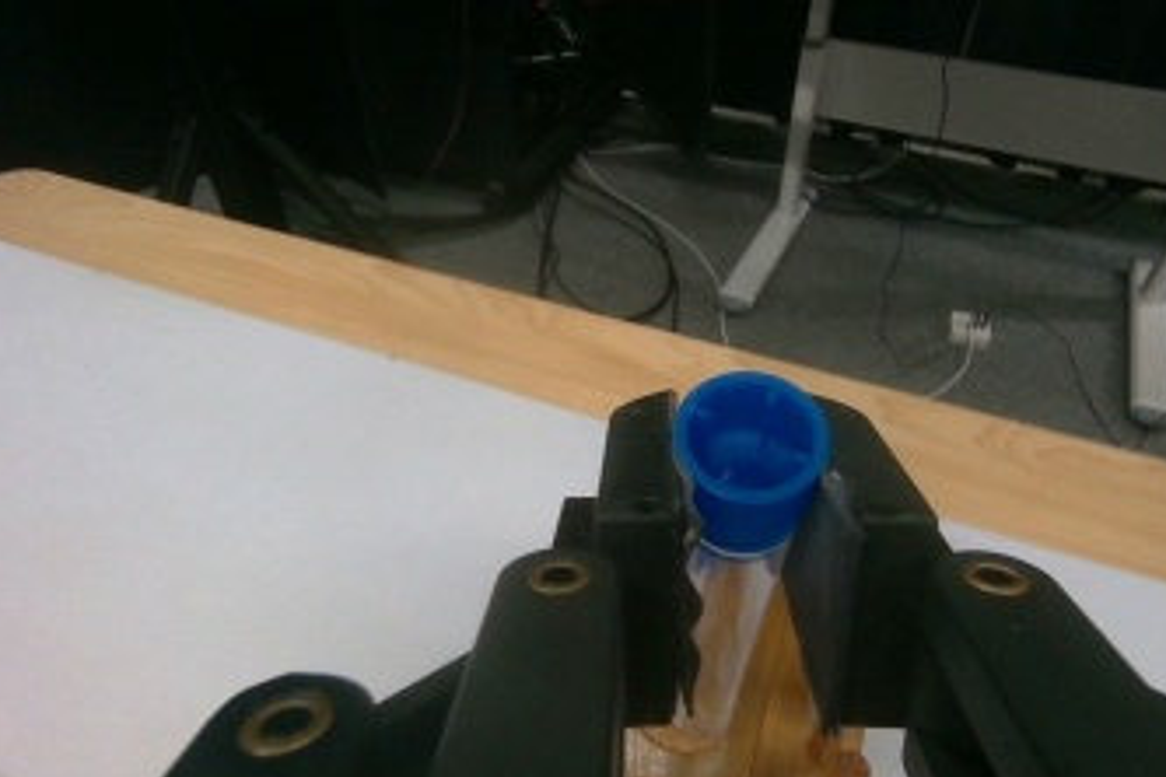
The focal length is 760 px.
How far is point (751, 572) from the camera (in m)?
0.09
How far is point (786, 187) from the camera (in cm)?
162.3
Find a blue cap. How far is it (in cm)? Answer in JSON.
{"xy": [747, 425], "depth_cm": 10.0}
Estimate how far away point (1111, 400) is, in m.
1.32
